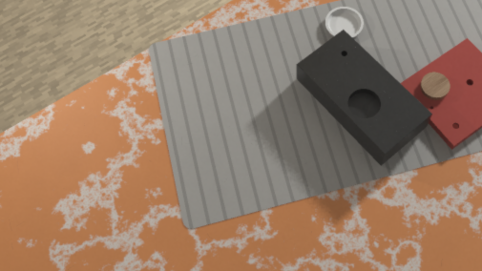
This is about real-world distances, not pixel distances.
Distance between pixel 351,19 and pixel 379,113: 182 millimeters
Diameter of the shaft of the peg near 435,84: 40 millimeters
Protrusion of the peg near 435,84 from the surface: 8 millimeters
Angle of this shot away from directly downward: 23 deg
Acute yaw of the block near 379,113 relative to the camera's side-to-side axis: 52 deg
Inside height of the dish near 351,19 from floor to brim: 7 millimeters
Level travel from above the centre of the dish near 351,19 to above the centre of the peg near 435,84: 166 millimeters
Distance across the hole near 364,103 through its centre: 44 millimeters
